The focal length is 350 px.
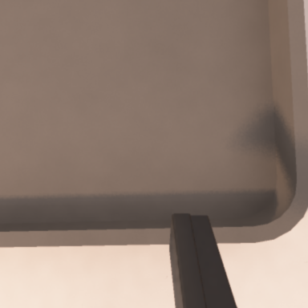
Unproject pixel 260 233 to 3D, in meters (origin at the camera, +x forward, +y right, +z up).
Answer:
(0.149, 0.044, -0.033)

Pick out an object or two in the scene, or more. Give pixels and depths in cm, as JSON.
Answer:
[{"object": "tray", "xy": [120, 119], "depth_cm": 17.8}]

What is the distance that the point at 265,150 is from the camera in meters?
0.176

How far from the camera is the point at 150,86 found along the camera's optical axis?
0.586ft

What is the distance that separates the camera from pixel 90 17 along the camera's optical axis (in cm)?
18.1

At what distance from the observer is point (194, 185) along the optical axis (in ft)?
0.576

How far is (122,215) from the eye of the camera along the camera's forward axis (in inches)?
6.92

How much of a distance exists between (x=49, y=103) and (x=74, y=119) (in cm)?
1.6

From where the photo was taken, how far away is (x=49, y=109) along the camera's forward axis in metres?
0.179

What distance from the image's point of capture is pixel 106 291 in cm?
17.7

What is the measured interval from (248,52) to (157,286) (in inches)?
4.96

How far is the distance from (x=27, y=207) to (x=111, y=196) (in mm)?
44

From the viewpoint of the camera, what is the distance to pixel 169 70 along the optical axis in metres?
0.179

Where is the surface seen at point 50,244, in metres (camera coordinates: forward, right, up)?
(0.150, -0.045, -0.039)

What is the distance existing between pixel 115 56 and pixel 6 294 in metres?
0.135
